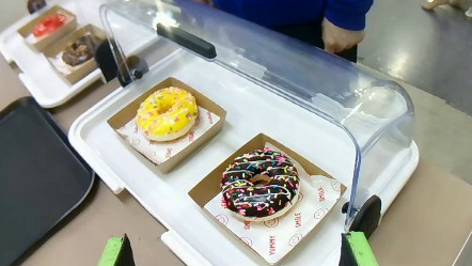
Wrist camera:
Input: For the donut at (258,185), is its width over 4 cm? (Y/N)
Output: Y
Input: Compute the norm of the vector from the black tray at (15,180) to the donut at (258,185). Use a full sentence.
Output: The segment joining the black tray at (15,180) and the donut at (258,185) has a length of 40.9 cm.
